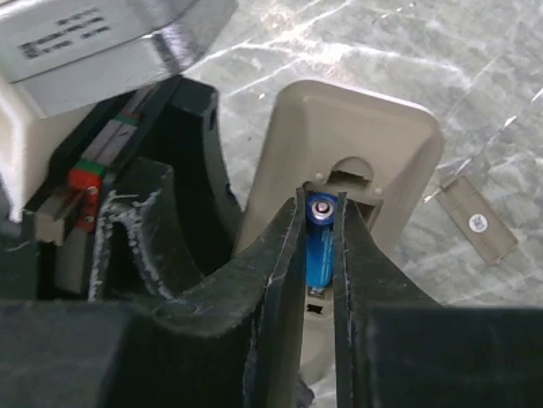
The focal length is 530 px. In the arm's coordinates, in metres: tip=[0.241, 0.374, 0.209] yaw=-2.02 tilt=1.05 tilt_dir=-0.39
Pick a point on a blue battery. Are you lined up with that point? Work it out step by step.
Blue battery: pixel (322, 203)
Going straight down, the gripper lands at: (363, 226)
Error right in the image ~ 0.001 m
Error up in the image ~ 0.003 m
Image right, in the arm's axes = (cos(yaw), sin(yaw)) = (cos(-2.02), sin(-2.02)) = (-0.434, -0.901)
Image up, in the arm's axes = (-sin(yaw), cos(yaw)) = (0.901, -0.434)
Move = error right * image right + error up * image up = 0.001 * (-0.434, -0.901) + 0.003 * (0.901, -0.434) = (0.002, -0.002) m
New position = tip + move = (0.241, 0.374) + (0.002, -0.002) = (0.243, 0.372) m
Length of the move = sqrt(0.002**2 + (-0.002)**2) = 0.003 m
Lined up (within 0.02 m)? 0.003 < 0.02, so yes
